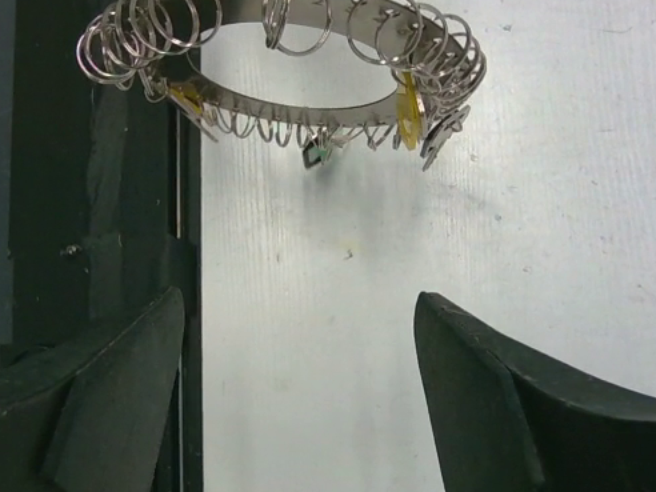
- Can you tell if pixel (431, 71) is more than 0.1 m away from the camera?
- Yes.
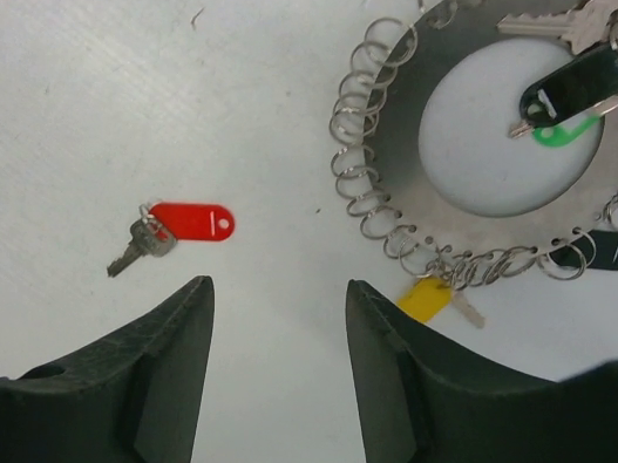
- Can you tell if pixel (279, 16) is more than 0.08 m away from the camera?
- Yes.
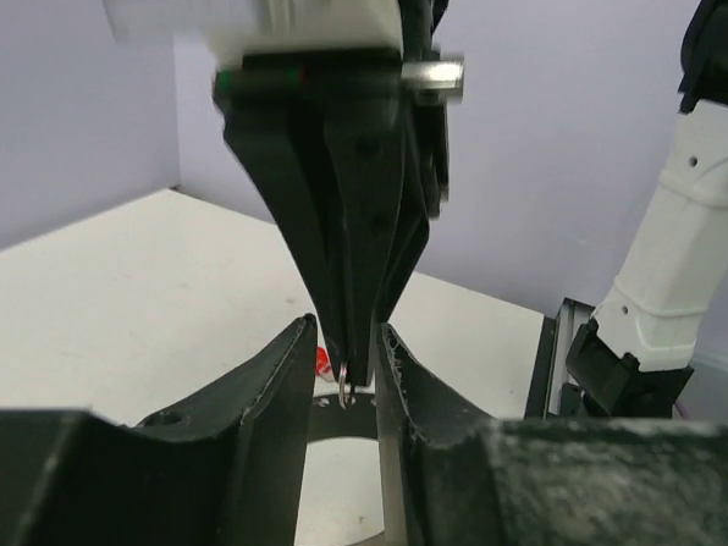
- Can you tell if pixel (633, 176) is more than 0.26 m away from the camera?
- Yes.
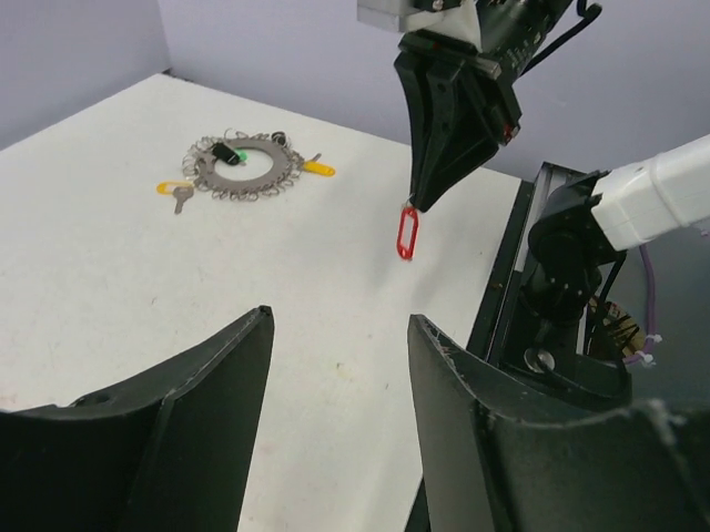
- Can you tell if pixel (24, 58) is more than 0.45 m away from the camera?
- Yes.
